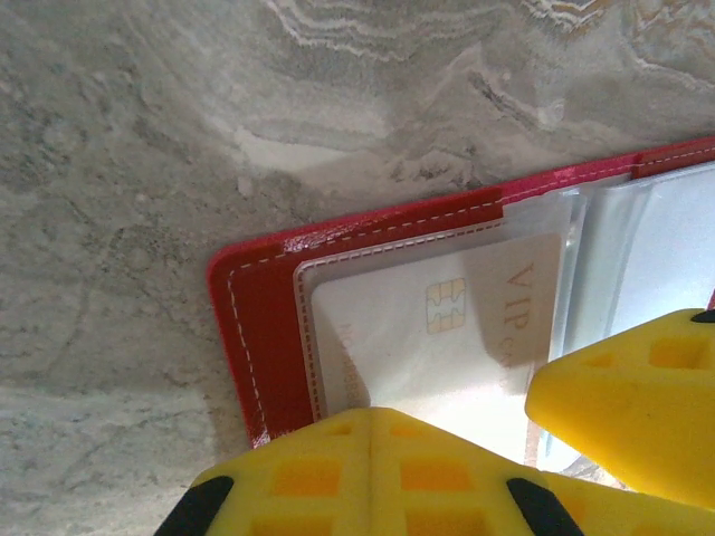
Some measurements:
Tell me the distance from the viewpoint to the point at <603, 375>. 8.9 cm
Range to the point at <121, 407>? 7.4 cm
how far is the point at <246, 384> from the point at <673, 61> in real life 11.9 cm
Camera-to-point at <673, 61> range? 10.2 cm
